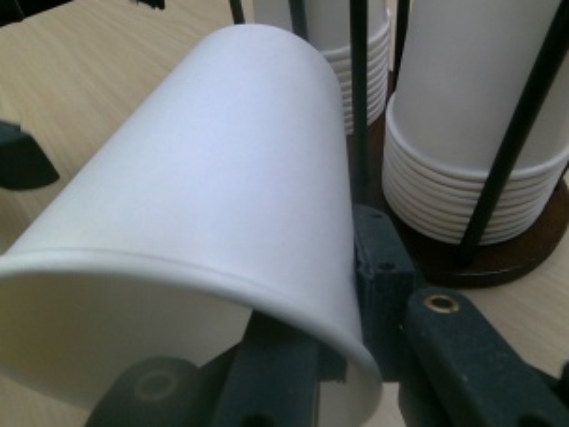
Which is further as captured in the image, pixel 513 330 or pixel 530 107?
pixel 513 330

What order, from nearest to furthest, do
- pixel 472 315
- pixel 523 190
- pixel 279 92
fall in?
1. pixel 472 315
2. pixel 279 92
3. pixel 523 190

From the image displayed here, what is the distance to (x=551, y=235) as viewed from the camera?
174 millimetres

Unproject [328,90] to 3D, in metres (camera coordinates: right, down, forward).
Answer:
(0.015, -0.041, 0.134)

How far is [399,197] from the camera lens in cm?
18.1

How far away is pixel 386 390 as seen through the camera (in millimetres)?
150

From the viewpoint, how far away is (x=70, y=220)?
6.5cm

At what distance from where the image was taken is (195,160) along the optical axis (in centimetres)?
7.4

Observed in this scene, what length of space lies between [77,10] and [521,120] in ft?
1.53

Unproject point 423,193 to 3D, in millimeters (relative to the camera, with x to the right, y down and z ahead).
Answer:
(57, -8, 163)

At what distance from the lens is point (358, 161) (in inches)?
7.84

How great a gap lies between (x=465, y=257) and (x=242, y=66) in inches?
4.73

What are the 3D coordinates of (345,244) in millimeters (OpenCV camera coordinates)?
(13, 6, 83)

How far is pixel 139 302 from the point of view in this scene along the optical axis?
0.12 m

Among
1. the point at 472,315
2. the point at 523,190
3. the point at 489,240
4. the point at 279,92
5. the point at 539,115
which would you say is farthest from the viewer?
the point at 489,240

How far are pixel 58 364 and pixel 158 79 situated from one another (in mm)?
269

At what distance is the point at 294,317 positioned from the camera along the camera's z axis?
0.06 m

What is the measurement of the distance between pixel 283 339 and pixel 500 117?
0.11 meters

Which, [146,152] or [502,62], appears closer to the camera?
[146,152]

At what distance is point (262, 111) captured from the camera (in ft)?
0.30

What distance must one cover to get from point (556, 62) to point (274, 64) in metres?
0.07

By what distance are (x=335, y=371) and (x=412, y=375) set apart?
0.045ft

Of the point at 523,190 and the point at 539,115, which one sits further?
the point at 523,190
